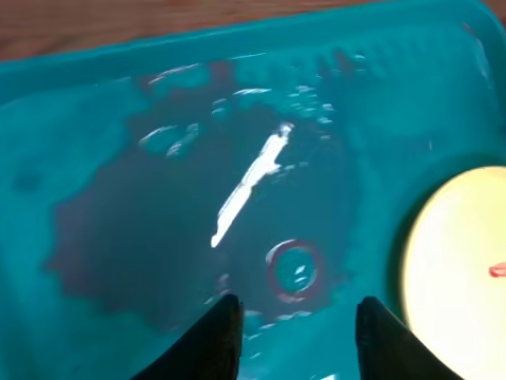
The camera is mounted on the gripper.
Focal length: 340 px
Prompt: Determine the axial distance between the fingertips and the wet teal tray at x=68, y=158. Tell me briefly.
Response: 121 millimetres ahead.

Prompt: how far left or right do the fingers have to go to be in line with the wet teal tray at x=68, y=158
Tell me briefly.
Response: It's 140 millimetres left.

